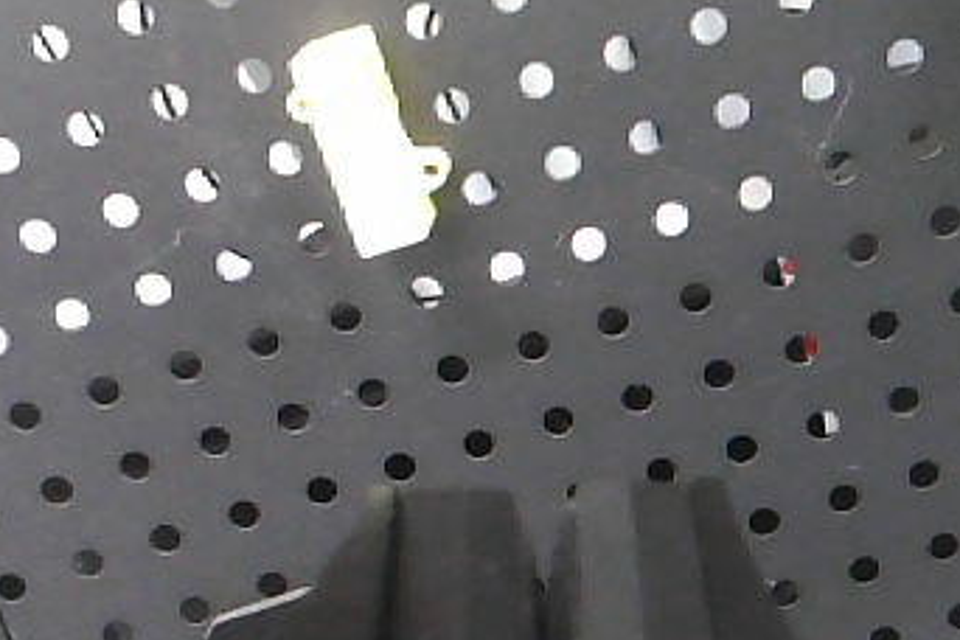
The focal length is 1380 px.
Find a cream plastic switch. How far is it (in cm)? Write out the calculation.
Location: (385, 175)
Opposite edges: (321, 36), (421, 240)
Size in the image = √((421 − 321)² + (240 − 36)²) = 227 px
Actual size ≈ 3.8 cm
Distance = focal length × actual size / size in the image = 1380 × 3.8 / 227 = 23.1 cm
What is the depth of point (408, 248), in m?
0.25
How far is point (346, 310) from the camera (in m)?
0.26
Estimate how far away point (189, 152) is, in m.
0.25
